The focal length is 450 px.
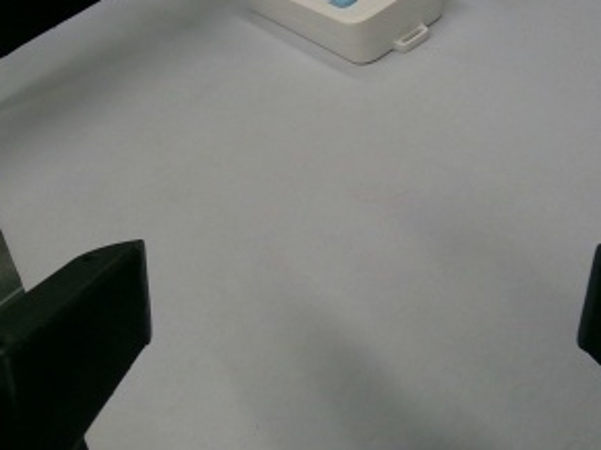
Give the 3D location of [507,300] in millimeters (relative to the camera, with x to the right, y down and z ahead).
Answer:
(72, 26, 154)

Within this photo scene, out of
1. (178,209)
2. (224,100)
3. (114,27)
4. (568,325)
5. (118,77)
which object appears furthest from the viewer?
(114,27)

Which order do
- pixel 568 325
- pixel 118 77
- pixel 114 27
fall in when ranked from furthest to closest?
pixel 114 27
pixel 118 77
pixel 568 325

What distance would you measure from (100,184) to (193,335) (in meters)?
0.141

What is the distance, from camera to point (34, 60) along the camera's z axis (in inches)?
17.94

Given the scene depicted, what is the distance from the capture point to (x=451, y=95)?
228mm

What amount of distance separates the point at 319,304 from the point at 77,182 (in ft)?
0.650

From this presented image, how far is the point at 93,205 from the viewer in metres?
0.271

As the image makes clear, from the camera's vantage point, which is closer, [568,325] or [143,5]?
[568,325]

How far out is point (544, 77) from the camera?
0.701ft

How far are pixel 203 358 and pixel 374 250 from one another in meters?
0.082

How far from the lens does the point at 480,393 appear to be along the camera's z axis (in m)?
0.139

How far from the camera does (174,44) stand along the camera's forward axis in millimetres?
377

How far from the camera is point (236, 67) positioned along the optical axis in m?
0.319

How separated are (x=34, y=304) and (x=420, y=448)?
116 mm

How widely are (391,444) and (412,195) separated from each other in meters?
0.102

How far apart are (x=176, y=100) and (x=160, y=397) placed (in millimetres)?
211

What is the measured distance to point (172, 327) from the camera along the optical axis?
19.6 centimetres

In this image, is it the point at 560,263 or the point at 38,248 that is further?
the point at 38,248

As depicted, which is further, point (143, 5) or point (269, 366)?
point (143, 5)

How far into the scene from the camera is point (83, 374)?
0.074 m

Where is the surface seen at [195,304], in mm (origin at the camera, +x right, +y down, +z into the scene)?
(-46, 35, 200)

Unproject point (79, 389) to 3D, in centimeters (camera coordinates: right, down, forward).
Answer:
(-3.5, 2.6, 7.3)
